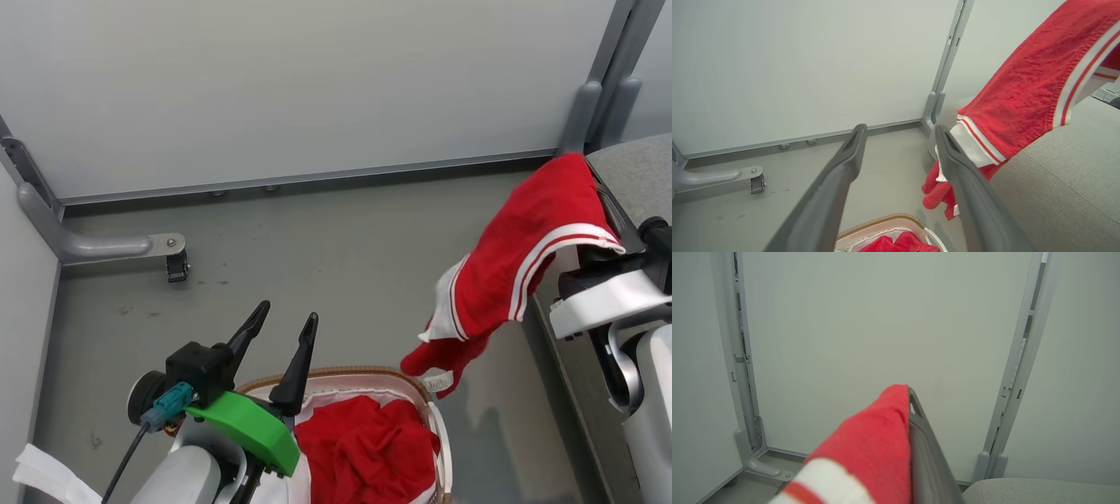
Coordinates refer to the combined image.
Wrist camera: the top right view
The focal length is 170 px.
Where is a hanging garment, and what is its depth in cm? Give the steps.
Pixel: (1028, 97)
Endpoints: (1015, 49), (1071, 109)
Size in the image = √((1071 − 1015)² + (109 − 49)²) = 82 px
Physical size ≈ 9.4 cm
Depth = focal length × physical size ÷ size in the image = 170 × 9.4 ÷ 82 = 19.5 cm
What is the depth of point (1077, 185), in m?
0.33
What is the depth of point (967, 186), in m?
0.07
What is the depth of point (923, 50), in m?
0.69
